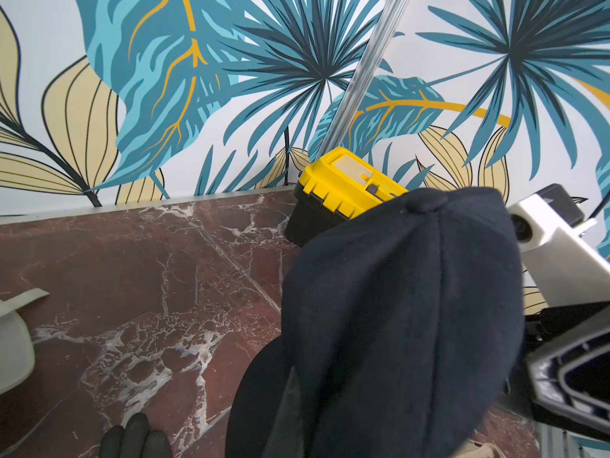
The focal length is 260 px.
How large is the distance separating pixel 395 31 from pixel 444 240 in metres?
0.69

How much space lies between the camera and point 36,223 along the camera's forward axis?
1.171 ft

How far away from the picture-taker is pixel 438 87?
21.51 inches

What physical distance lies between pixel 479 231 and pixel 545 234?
13.3cm

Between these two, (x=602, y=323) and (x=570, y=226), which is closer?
(x=602, y=323)

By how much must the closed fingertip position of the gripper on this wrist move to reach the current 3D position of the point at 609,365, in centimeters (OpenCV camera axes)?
(13.7, 0.8, 1.9)

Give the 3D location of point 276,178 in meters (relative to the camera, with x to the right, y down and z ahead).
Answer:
(-0.079, -0.131, 0.707)

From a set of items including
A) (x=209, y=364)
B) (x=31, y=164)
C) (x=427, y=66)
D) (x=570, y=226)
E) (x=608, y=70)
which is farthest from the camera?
(x=427, y=66)

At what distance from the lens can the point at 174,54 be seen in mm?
374

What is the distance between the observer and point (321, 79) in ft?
1.93

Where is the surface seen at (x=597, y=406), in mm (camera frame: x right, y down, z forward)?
(129, 73, 111)

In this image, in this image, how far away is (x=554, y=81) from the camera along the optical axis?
1.406 feet

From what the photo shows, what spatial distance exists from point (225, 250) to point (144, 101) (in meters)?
0.25

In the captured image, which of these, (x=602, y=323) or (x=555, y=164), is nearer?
(x=602, y=323)

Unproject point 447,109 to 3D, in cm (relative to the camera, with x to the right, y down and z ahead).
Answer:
(30.4, -23.8, 54.2)

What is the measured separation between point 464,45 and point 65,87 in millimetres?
665

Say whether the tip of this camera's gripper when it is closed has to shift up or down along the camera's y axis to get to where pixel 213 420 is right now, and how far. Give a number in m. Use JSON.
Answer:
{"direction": "down", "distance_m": 0.150}

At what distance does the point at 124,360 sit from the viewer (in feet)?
0.96

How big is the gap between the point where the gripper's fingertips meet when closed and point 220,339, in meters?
0.30

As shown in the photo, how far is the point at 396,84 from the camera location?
1.985ft

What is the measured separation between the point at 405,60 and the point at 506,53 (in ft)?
0.64

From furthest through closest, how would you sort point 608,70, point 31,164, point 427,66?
point 427,66 → point 608,70 → point 31,164

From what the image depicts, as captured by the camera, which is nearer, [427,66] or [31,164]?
[31,164]

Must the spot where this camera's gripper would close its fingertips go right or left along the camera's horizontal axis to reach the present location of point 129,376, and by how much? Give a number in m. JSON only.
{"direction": "left", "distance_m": 0.195}

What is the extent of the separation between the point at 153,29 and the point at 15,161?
23.9 cm

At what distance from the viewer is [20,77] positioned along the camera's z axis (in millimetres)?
293

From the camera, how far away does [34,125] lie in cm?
32.6
